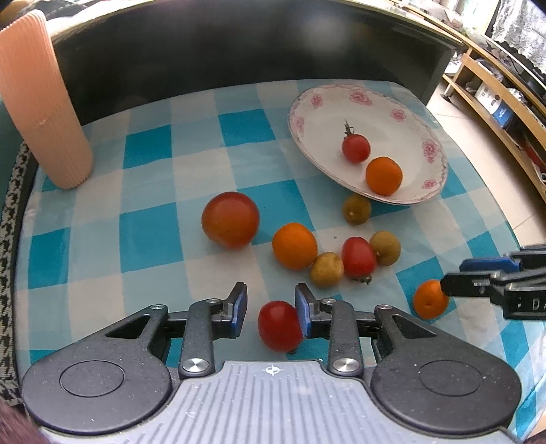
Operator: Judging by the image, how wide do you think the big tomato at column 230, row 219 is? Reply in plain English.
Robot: About 0.042m, judging by the image.
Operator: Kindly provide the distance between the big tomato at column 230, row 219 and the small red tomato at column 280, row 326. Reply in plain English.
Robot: About 0.080m.
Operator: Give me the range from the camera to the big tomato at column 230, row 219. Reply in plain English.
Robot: Maybe 0.177m.
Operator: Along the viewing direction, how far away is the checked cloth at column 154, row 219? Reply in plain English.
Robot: That's 0.208m.
